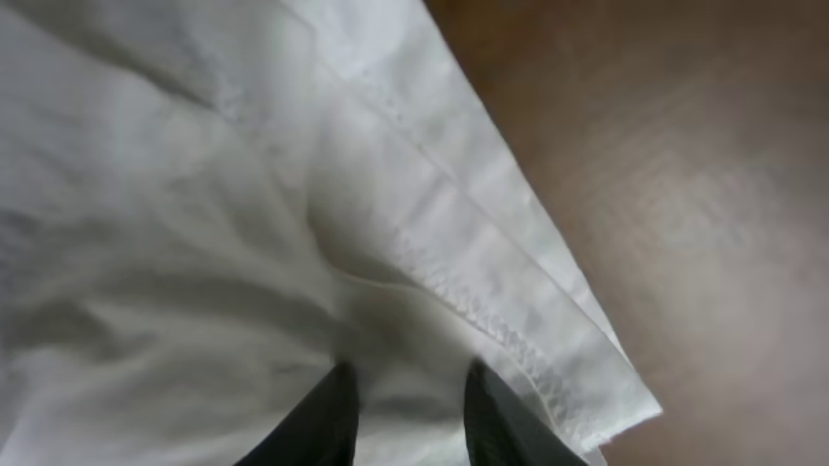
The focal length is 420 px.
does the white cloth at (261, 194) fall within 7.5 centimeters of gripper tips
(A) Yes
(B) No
A
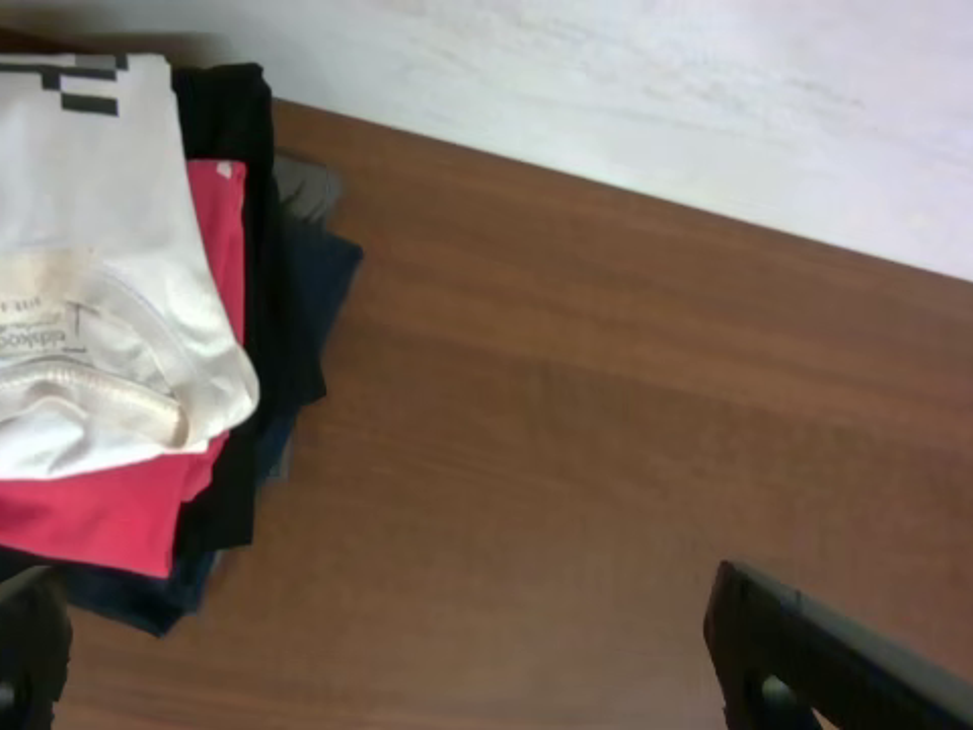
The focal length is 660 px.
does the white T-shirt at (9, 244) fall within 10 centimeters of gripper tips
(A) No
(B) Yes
A
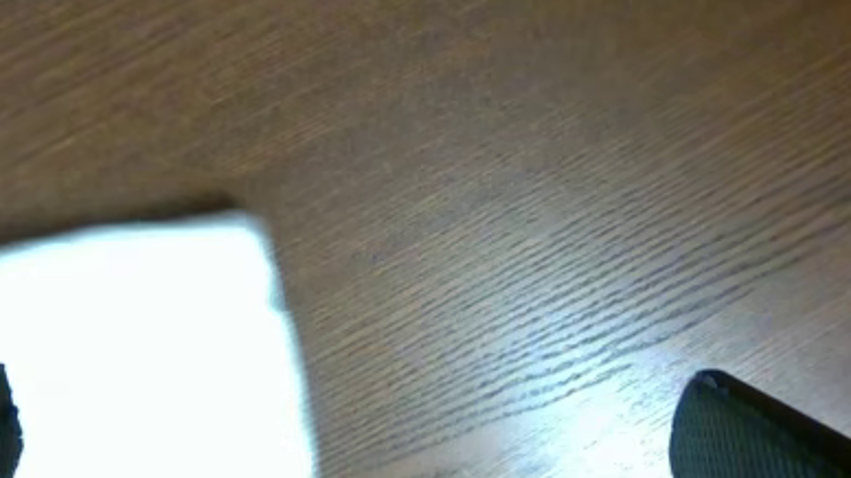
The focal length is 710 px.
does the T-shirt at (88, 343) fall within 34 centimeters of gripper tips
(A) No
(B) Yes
B
